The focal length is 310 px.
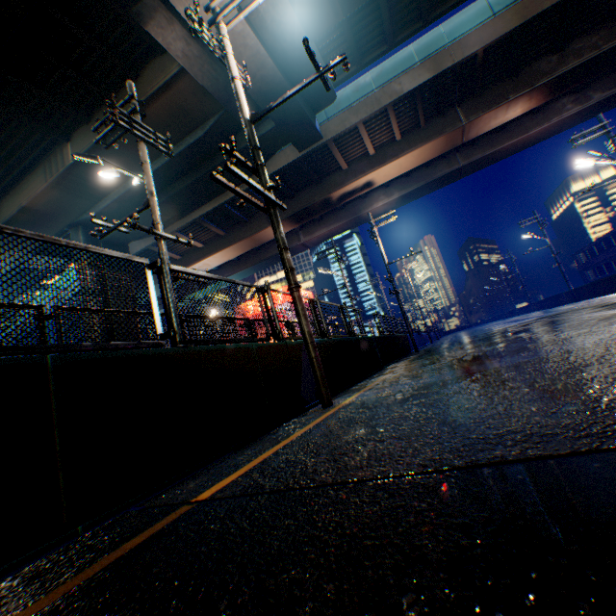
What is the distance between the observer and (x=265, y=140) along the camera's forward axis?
1606cm

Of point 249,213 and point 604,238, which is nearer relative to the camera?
point 249,213

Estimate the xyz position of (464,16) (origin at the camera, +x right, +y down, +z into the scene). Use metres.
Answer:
(8.31, -15.46, 16.36)

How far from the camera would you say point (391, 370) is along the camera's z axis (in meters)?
9.99

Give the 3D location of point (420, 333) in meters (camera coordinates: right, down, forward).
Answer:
(11.41, 2.59, 31.33)

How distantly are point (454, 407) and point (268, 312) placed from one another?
4.20 metres

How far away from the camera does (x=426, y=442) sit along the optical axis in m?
2.07

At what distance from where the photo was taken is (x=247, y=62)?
11.6 metres

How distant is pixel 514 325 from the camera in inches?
663

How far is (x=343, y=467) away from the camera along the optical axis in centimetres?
205

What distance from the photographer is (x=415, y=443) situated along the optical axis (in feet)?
6.95

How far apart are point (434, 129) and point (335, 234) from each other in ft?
39.9

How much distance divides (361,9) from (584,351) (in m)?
17.4

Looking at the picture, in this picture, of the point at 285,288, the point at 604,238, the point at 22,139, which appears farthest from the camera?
the point at 285,288

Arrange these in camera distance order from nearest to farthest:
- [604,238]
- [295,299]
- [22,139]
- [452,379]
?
[452,379]
[295,299]
[22,139]
[604,238]

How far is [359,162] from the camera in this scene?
21969mm

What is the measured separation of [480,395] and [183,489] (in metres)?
2.85

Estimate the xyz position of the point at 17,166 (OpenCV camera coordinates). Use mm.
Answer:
(-15664, -7611, 16625)

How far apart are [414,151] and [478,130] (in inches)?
170

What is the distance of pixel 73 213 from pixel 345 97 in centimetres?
1810

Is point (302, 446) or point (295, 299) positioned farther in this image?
point (295, 299)

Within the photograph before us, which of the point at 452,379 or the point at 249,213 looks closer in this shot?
the point at 452,379

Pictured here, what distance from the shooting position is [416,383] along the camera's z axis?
5098mm
